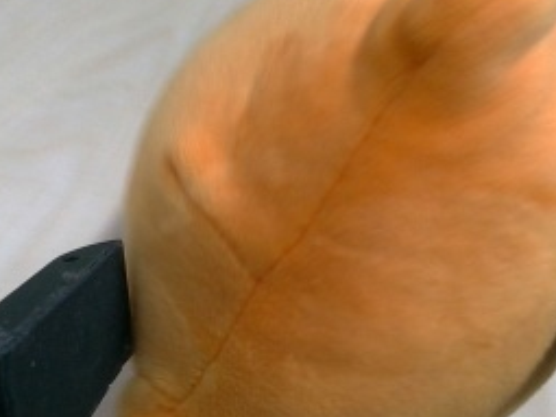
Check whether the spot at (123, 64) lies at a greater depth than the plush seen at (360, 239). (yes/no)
yes
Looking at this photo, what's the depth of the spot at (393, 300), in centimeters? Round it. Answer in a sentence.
The depth of the spot at (393, 300) is 7 centimeters.
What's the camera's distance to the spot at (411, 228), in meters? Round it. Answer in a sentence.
The spot at (411, 228) sits 0.07 meters from the camera.
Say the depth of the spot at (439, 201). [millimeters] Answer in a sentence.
The z-distance from the camera to the spot at (439, 201) is 70 millimeters.
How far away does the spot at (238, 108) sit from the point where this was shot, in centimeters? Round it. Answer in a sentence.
From the lens, the spot at (238, 108) is about 8 centimeters away.
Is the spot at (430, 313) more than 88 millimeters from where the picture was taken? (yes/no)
no
